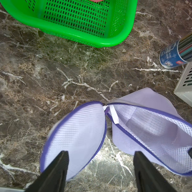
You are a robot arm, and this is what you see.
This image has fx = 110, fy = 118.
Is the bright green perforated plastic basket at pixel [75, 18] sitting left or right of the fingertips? Left
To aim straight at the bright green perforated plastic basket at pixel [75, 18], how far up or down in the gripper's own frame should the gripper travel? Up: 13.5 cm
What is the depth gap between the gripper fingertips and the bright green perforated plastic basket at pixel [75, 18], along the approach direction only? Approximately 30.2 cm
